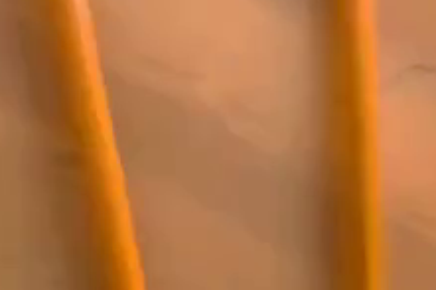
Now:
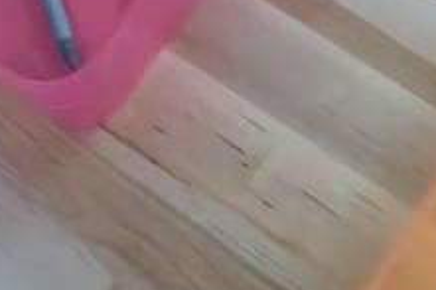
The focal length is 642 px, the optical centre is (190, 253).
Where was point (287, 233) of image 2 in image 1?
out of view
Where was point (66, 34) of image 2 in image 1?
out of view
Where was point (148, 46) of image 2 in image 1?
out of view
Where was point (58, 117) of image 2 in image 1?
out of view
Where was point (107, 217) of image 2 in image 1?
out of view
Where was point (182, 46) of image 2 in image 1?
out of view
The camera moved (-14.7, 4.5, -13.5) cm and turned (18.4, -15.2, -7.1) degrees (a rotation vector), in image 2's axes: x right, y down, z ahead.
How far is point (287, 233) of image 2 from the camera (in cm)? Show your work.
Match in image 1: out of view, so can't triangulate
Depth ≈ 26.6 cm
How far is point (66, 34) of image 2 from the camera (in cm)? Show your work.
Match in image 1: out of view, so can't triangulate
Depth ≈ 27.7 cm
